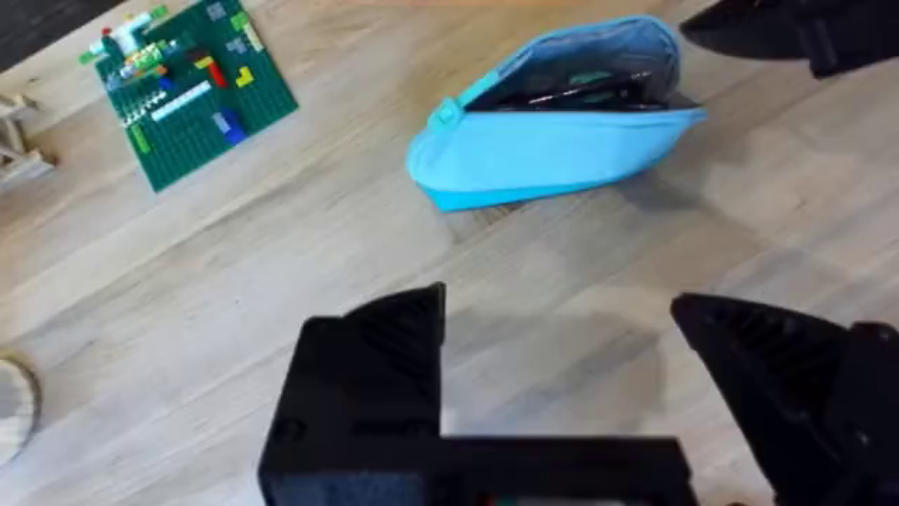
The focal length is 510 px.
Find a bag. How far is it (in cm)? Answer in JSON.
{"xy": [566, 121], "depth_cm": 36.2}
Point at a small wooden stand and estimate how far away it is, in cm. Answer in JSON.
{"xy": [23, 163], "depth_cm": 49.6}
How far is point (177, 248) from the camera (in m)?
0.48
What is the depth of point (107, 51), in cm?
46.9
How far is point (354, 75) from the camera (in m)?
0.49
